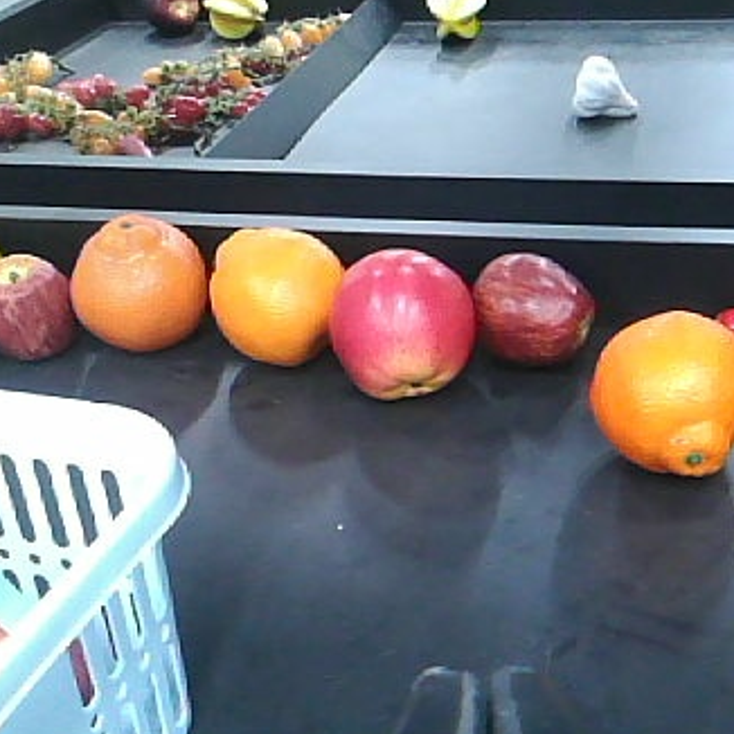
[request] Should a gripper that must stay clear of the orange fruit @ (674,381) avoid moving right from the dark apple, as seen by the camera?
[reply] Yes
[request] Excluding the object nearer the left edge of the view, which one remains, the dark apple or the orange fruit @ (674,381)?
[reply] The orange fruit
